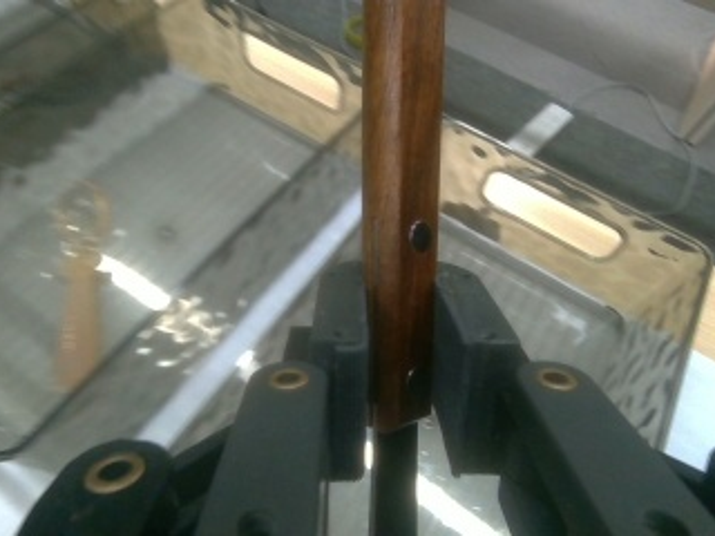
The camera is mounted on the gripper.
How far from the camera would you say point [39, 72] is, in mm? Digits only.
287

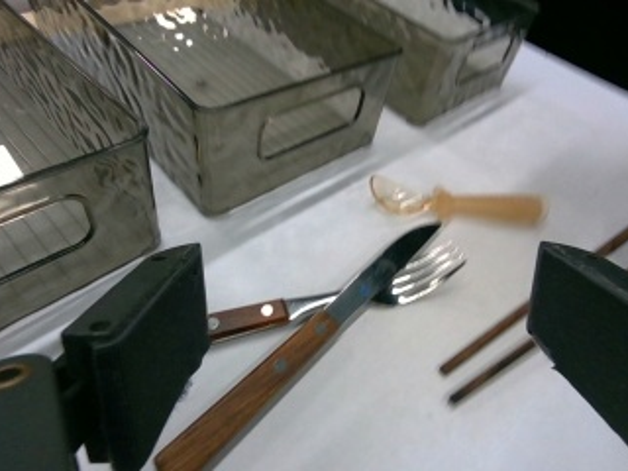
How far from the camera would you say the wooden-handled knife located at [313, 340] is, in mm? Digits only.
205

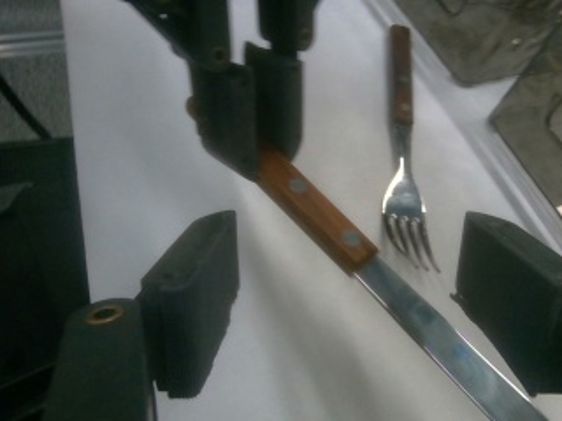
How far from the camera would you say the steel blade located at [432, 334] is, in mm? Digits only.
96

